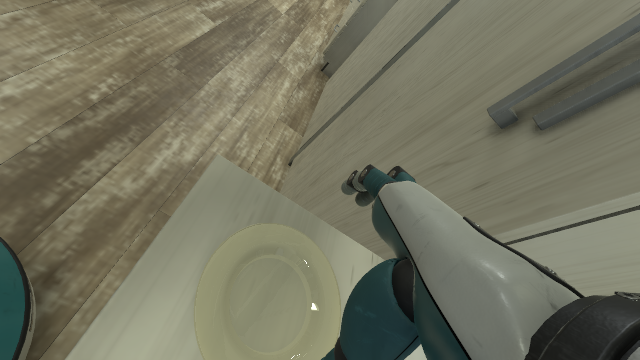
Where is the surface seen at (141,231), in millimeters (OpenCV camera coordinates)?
(-574, 166, 838)

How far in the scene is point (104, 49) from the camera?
1048mm

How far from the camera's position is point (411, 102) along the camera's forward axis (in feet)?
2.047

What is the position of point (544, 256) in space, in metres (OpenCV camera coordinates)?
(0.247, 0.084, 0.287)

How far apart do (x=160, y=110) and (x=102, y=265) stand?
626 millimetres

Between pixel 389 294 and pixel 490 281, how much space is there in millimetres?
33

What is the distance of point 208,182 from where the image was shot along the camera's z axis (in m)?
0.240

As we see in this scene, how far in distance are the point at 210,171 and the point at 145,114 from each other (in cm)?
100.6

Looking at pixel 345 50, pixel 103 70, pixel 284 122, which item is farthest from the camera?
pixel 345 50

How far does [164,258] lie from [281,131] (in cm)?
131.8

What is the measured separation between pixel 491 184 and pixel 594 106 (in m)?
0.123

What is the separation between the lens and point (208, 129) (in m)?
1.174

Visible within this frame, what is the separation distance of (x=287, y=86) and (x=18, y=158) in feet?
4.199

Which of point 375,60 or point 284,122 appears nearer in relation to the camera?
point 375,60

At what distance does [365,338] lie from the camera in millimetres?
95

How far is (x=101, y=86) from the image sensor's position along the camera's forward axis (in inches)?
38.32

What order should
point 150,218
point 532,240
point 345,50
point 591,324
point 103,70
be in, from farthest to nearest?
point 345,50 → point 103,70 → point 150,218 → point 532,240 → point 591,324

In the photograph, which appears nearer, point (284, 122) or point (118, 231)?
point (118, 231)

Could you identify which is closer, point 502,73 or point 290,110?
point 502,73

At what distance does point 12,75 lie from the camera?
821 mm

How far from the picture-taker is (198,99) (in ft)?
3.992

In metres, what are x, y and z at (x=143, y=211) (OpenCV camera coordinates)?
(-0.587, 0.105, 0.867)

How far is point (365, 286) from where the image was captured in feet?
0.322
